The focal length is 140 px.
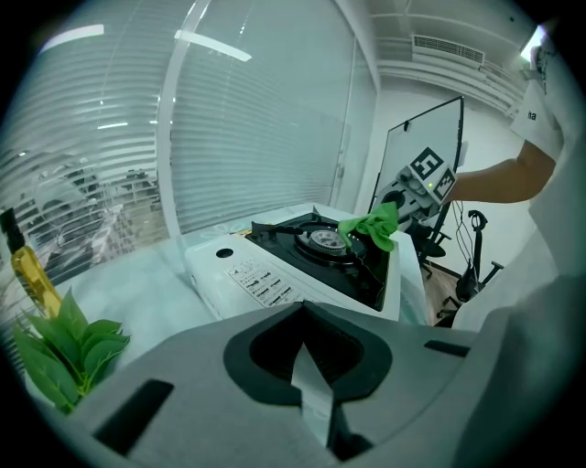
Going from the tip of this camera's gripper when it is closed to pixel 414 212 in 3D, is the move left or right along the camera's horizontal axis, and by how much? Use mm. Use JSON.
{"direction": "right", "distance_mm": 220}

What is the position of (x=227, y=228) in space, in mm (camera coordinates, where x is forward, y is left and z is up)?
(410, 219, 14)

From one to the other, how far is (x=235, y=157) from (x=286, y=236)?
1.218ft

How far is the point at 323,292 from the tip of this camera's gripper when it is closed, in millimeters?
32

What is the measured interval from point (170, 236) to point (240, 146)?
360mm

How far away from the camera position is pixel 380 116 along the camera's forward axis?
1.450 metres

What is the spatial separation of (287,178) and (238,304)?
2.146 feet

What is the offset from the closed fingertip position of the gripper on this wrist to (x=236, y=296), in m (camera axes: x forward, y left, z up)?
(0.007, 0.065, -0.006)

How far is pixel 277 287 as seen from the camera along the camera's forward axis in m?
0.132

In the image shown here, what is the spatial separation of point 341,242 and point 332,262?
68mm

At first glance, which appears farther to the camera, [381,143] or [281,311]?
[381,143]

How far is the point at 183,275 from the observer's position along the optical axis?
214 mm

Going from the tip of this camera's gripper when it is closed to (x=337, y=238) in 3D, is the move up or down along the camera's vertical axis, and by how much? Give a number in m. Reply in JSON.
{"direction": "up", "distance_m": 0.044}

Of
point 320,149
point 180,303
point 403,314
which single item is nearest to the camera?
point 180,303

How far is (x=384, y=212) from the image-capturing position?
249 millimetres

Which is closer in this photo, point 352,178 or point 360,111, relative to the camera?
point 360,111

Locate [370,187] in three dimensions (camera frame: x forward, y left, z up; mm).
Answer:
(1873, -1096, 685)

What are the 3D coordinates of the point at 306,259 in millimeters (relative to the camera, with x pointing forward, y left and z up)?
(185, -13, -35)

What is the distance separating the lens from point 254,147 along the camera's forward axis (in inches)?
17.77

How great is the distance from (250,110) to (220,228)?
42.0cm

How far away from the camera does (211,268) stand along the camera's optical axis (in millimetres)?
143

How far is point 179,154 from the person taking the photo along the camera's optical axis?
0.280 m

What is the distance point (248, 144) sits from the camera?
429 mm

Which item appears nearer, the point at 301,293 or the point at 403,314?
the point at 301,293

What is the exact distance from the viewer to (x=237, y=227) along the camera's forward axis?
430 millimetres

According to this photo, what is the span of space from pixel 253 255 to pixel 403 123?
1.763 metres

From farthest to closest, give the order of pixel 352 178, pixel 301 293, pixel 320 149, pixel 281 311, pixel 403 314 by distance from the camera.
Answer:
1. pixel 352 178
2. pixel 320 149
3. pixel 403 314
4. pixel 301 293
5. pixel 281 311
